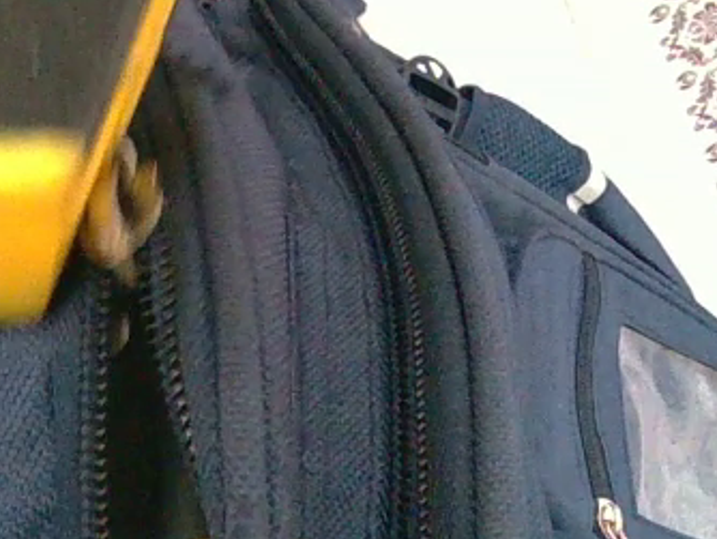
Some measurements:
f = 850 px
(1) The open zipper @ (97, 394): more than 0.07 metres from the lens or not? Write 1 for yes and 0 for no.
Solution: 1
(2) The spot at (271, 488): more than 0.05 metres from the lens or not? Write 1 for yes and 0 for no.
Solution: 1
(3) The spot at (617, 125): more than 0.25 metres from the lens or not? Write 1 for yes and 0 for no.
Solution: 1
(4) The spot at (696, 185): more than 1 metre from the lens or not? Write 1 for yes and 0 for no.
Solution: 0
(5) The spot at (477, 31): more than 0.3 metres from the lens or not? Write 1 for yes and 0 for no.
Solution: 1
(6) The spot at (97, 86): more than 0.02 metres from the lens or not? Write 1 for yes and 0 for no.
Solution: 1
